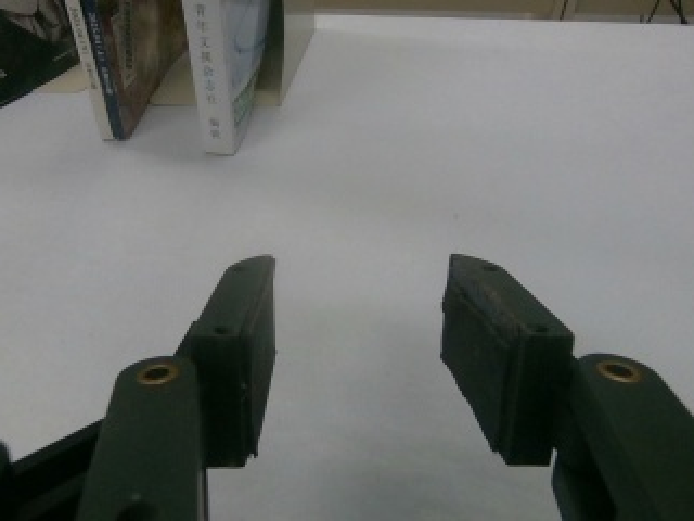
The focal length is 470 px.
| est. distance pixel column 361, row 272 to pixel column 463, row 252 (cm) | 4.2 |
| lens-to-pixel column 536, row 51 distance (cm) | 32.9 |
| distance from camera to pixel column 335, row 313 (cm) | 16.7 |
| further back: pixel column 358, row 222 or pixel column 656, row 376 | pixel column 358, row 222 |
| pixel column 48, row 339 vs pixel column 463, row 252 nearer | pixel column 48, row 339 |
| distance between pixel column 358, row 222 and pixel column 48, row 339 (cm) | 12.6 |
| measured depth of pixel column 361, row 272 (cm) | 18.1 |
